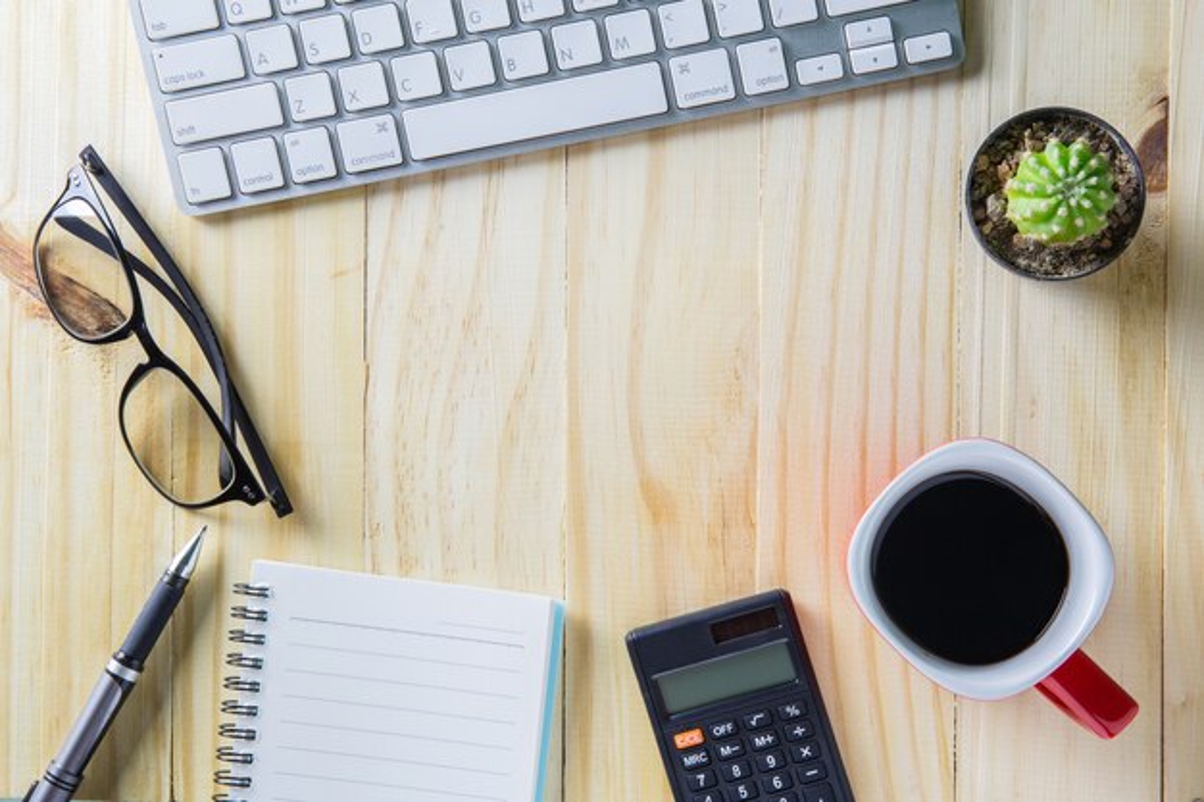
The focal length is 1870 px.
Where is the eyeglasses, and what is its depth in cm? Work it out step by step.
Position in the image: (160, 381)
Endpoints: (68, 174), (279, 516)
Apparent span = √((279 − 68)² + (516 − 174)²) = 402 px
Real span ≈ 14.1 cm
Distance from the camera = focal length × real span / apparent span = 1870 × 14.1 / 402 = 65.6 cm
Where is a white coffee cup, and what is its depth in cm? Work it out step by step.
Position in the image: (1056, 635)
Endpoints: (914, 466), (1118, 731)
Apparent span = √((1118 − 914)² + (731 − 466)²) = 334 px
Real span ≈ 10.5 cm
Distance from the camera = focal length × real span / apparent span = 1870 × 10.5 / 334 = 58.8 cm
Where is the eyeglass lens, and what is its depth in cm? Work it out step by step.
Position in the image: (83, 272)
Endpoints: (62, 204), (102, 335)
Apparent span = √((102 − 62)² + (335 − 204)²) = 137 px
Real span ≈ 4.8 cm
Distance from the camera = focal length × real span / apparent span = 1870 × 4.8 / 137 = 65.5 cm
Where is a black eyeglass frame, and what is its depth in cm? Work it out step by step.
Position in the image: (152, 350)
Endpoints: (72, 170), (279, 516)
Apparent span = √((279 − 72)² + (516 − 170)²) = 403 px
Real span ≈ 13.9 cm
Distance from the camera = focal length × real span / apparent span = 1870 × 13.9 / 403 = 64.5 cm
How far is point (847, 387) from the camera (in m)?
0.640
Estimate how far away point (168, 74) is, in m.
0.636
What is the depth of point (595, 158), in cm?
64.2
